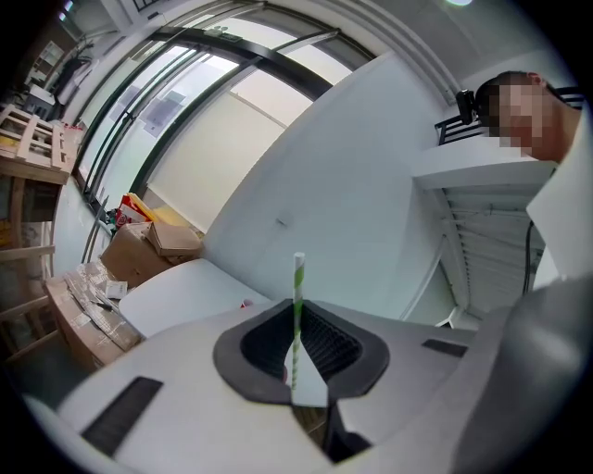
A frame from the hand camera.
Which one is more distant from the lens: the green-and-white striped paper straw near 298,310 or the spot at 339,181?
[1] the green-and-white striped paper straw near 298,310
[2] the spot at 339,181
2
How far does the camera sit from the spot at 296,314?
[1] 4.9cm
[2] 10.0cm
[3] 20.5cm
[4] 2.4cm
2
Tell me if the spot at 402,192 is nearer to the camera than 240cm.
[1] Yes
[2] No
1
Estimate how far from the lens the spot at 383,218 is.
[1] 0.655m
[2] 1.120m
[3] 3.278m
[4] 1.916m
2
